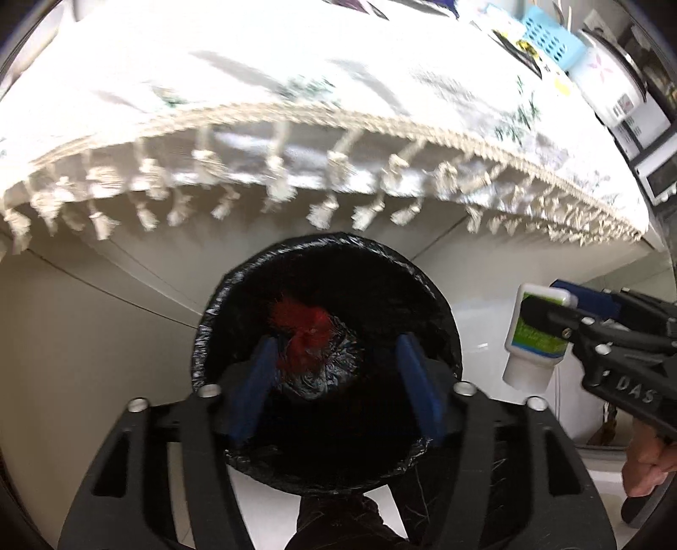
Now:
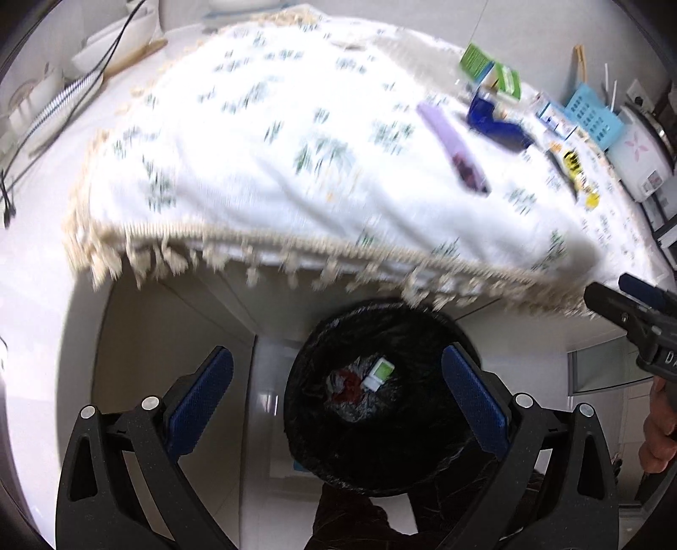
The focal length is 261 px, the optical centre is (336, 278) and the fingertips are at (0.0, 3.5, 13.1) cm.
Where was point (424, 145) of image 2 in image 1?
out of view
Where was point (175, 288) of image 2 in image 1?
[59, 262]
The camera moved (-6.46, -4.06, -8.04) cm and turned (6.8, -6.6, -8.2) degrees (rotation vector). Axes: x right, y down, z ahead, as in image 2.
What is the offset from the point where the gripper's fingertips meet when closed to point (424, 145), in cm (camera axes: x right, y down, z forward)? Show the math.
Match in image 1: out of view, so can't triangulate
Depth by eye ≈ 16.7 cm
Right of the camera ≈ 6.6 cm
Down from the camera ≈ -9.8 cm
Offset = (right, down, depth) − fingertips = (6.6, -9.8, 16.7) − (0.0, 3.5, 13.1) = (6.6, -13.3, 3.6) cm
Would the fingertips close on that exact spot? no
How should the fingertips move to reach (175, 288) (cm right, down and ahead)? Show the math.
Match in image 1: (59, 262)
Lens distortion: too large to triangulate
Depth by eye ≈ 28.2 cm
Right of the camera ≈ -20.1 cm
Down from the camera ≈ 1.3 cm
Offset = (right, down, depth) − fingertips = (-20.1, 1.3, 28.2) − (0.0, 3.5, 13.1) = (-20.1, -2.2, 15.1) cm
Would the fingertips close on that exact spot? no
